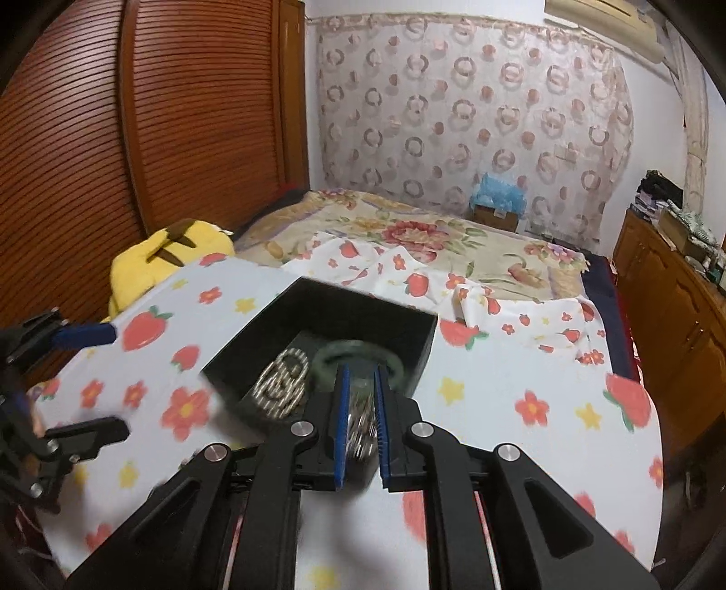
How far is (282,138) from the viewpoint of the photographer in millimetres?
1095

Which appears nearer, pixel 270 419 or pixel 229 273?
pixel 270 419

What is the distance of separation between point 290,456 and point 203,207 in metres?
1.061

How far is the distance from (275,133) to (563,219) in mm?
1836

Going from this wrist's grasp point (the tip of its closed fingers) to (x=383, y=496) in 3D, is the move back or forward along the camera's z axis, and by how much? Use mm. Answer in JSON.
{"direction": "forward", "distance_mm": 25}

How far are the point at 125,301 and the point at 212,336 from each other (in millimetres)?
383

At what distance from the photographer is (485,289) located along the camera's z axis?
2.299 ft

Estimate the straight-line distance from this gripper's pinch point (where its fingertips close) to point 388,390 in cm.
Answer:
3.0

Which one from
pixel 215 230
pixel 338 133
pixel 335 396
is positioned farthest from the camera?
pixel 338 133

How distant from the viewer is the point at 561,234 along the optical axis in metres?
1.536

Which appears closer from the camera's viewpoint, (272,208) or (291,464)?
(291,464)

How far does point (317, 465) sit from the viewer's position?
0.068 m

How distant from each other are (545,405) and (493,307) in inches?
20.80

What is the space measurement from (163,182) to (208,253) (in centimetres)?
37.6

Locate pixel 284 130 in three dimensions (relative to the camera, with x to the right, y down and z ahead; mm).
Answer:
(-359, -821, 1084)

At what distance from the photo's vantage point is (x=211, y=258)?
1.342 feet

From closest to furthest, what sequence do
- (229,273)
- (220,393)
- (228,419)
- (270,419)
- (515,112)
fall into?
(270,419)
(220,393)
(228,419)
(229,273)
(515,112)

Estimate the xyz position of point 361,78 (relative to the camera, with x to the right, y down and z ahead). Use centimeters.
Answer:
(-0.2, -164.4, 152.6)

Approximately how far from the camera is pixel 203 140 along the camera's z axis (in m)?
0.749

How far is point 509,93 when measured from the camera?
1207 mm

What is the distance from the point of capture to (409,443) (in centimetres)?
7.5

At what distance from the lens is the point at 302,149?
192.0cm

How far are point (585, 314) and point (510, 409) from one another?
0.707 metres

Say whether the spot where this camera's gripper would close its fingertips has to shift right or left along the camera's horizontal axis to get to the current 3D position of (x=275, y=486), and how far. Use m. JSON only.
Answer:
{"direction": "left", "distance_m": 0.022}

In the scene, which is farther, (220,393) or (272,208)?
(272,208)

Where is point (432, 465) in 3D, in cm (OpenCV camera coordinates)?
(1.9, 4.2, 6.4)

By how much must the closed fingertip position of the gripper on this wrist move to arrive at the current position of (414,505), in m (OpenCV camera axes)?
(0.034, 0.094, 0.018)
